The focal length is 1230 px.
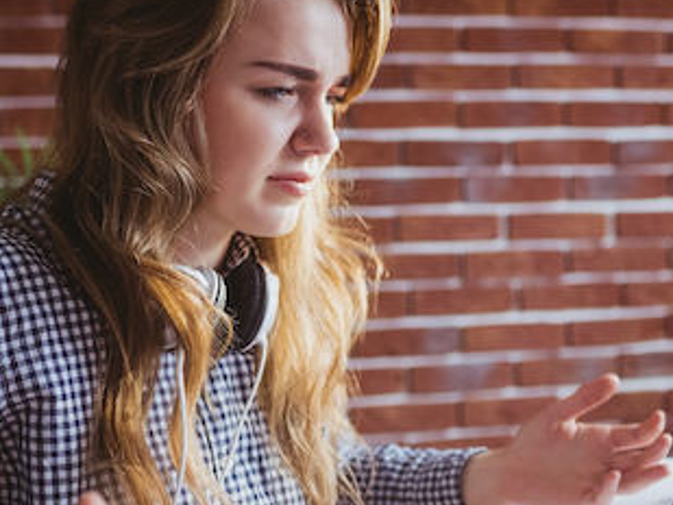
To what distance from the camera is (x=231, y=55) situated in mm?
1390

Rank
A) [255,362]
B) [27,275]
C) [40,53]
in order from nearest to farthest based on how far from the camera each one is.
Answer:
[27,275] → [255,362] → [40,53]

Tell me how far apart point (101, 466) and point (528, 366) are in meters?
2.02

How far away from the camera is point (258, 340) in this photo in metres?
1.42

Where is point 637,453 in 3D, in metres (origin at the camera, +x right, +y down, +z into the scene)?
(0.34, 0.23, 1.38)

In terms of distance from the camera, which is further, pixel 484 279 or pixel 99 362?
pixel 484 279

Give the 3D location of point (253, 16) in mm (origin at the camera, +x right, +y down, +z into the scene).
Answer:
(-90, -261, 1401)

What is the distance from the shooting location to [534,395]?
3.14m

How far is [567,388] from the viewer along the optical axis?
3.14 m

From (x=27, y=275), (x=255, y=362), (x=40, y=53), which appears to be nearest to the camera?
(x=27, y=275)

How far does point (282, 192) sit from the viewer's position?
1433 millimetres

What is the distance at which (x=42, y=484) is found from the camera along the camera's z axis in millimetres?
1228

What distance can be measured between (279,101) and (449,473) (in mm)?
485

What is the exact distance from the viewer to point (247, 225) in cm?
144

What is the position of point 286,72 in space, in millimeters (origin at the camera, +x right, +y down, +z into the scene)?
(-54, -200, 1404)

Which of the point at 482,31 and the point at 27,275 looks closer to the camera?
the point at 27,275

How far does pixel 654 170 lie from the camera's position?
3.20 metres

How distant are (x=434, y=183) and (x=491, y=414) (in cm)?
60

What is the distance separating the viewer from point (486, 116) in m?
3.12

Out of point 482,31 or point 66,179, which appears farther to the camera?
point 482,31

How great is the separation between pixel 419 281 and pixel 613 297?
527 mm

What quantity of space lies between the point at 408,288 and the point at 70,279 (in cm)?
184

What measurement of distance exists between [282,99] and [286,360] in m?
0.32
